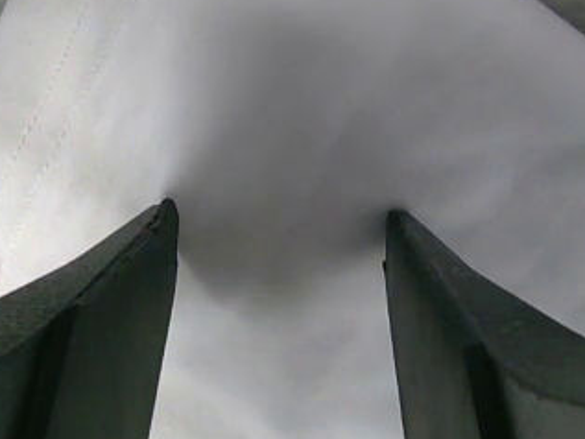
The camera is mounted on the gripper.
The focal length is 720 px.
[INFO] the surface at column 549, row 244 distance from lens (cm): 14.7
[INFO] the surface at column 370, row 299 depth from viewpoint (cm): 16.2
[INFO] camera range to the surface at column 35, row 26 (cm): 13.8
